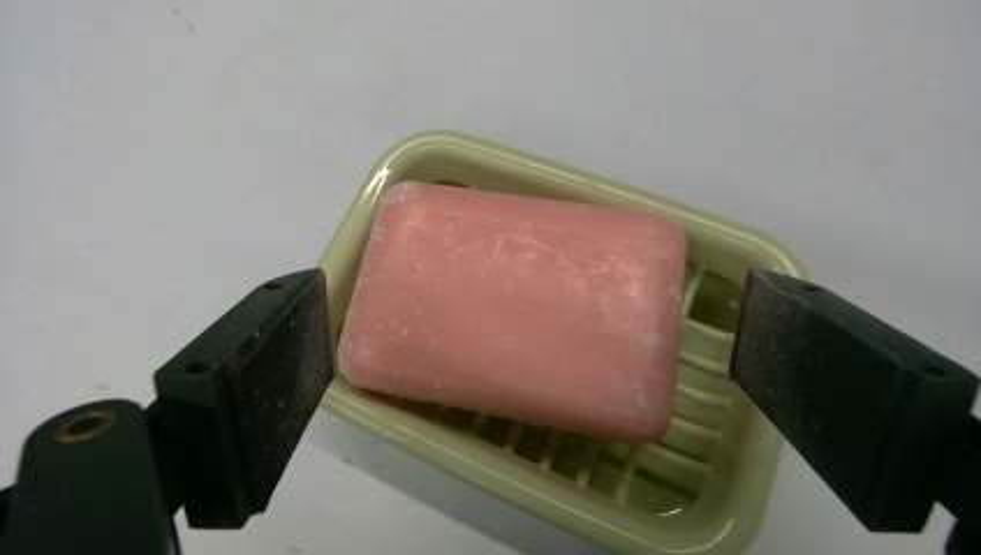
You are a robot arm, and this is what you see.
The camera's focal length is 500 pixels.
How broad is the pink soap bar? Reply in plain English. A grasp on the pink soap bar requires a jaw opening of about 0.051 m.
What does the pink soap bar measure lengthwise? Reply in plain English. The real-world length of the pink soap bar comes to approximately 0.074 m.
